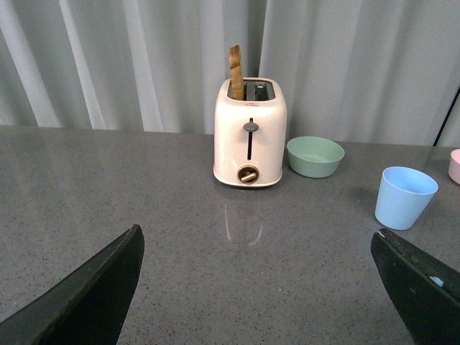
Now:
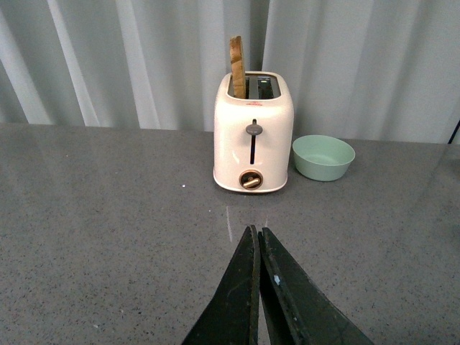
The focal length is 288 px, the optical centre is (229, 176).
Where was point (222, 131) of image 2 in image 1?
[222, 129]
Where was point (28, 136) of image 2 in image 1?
[38, 137]
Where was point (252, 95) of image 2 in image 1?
[249, 98]
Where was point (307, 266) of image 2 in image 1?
[299, 249]
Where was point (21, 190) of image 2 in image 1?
[35, 184]
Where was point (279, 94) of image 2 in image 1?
[274, 97]
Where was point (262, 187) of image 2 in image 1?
[259, 181]
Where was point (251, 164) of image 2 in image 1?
[249, 159]
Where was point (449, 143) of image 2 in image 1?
[434, 145]
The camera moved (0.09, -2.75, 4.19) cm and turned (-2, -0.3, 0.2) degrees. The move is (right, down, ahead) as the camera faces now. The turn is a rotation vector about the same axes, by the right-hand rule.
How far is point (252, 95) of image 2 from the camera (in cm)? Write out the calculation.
In image 1: (249, 98)
Lens distortion: small
Corrected for the turn = (249, 98) rotated by (2, 0.3, -0.2) degrees = (250, 87)
Shift in y = 87 − 95 = -8 px, too small to triangulate
Depth by eye ≈ 48.8 cm
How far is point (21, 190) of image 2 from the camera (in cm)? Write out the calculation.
In image 1: (35, 184)
Lens distortion: small
Corrected for the turn = (35, 184) rotated by (2, 0.3, -0.2) degrees = (37, 175)
Shift in x = 37 − 21 = 16 px
Pixels from centre = 37 − 229 = -192 px
Depth = (focal length × move right − pixels from centre × move ahead) / shift = (288 × 0.09 − (-192) × 4.19) / 16 = (25.92 − (-804.48)) / 16 = 830.4 / 16 = 51.9 cm
